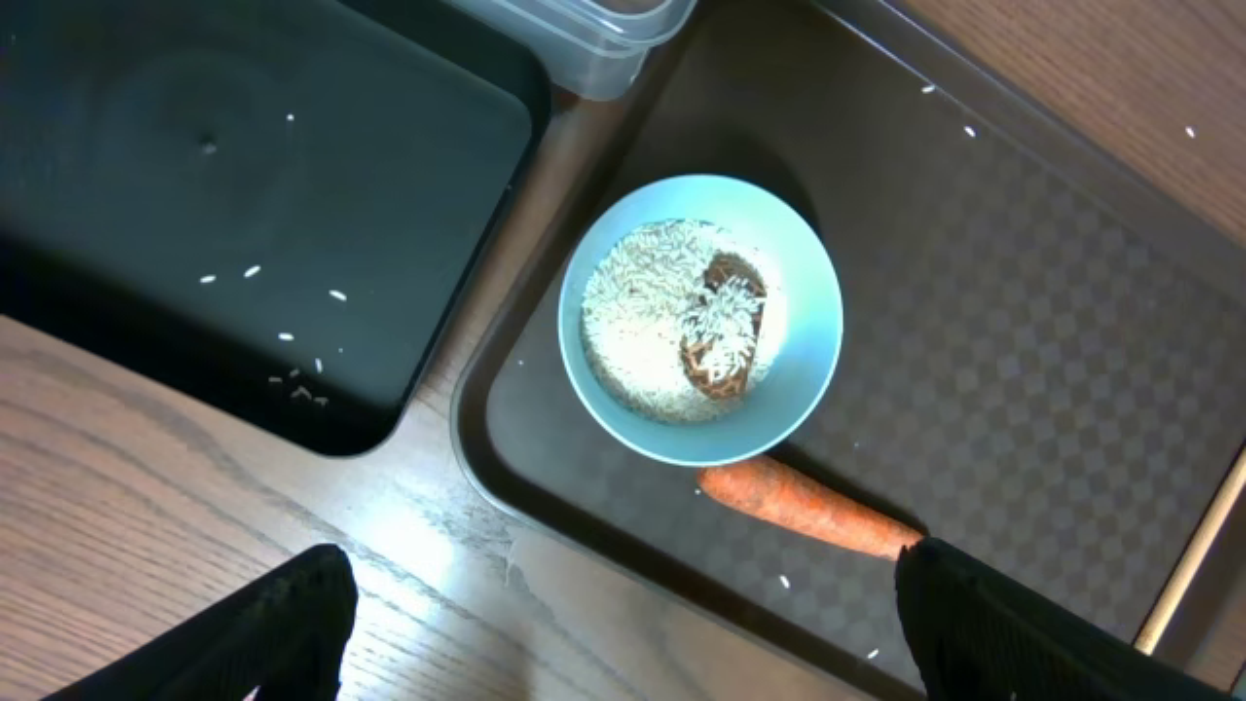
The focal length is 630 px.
(1) For my depth test, please say which of the black tray seen at 1026,417 and the carrot is the farther object.
Solution: the black tray
(2) Before I do anything, I need to know how wide the light-blue bowl is.
Solution: 12.1 cm
(3) Range to the light-blue bowl?
Solution: 28.0 cm
